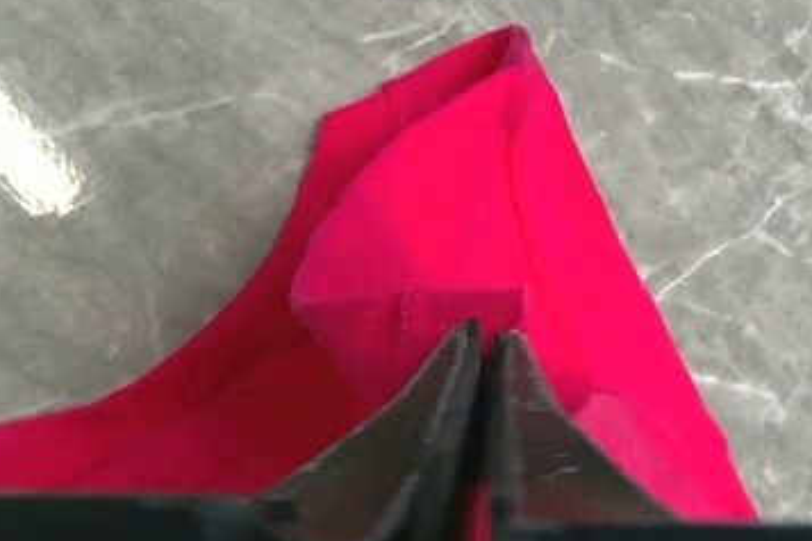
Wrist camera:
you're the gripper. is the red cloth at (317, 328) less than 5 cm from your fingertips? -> no
